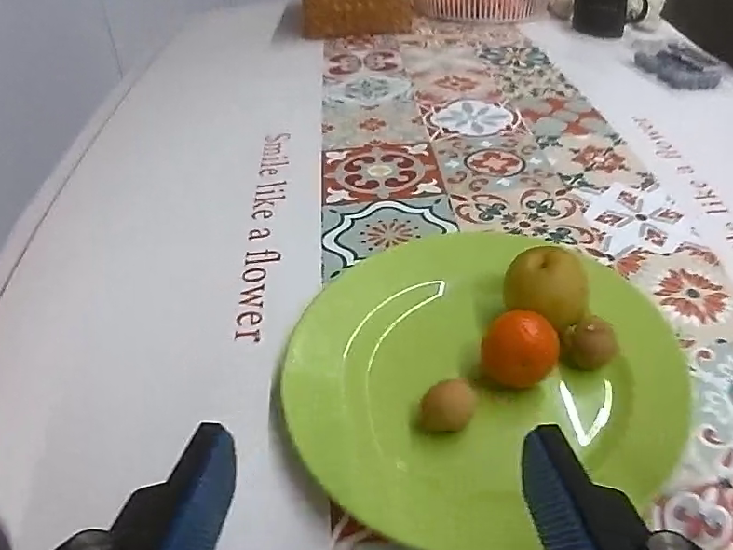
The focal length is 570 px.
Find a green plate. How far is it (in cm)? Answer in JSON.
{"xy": [376, 495], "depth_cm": 24.3}
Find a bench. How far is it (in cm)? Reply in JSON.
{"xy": [125, 252], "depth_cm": 41.7}
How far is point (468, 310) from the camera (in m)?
0.340
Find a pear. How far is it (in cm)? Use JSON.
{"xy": [546, 287], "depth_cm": 29.5}
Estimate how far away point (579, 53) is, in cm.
70.1
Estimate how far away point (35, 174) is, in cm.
121.3
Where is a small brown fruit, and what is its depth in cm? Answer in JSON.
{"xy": [448, 406], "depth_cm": 26.9}
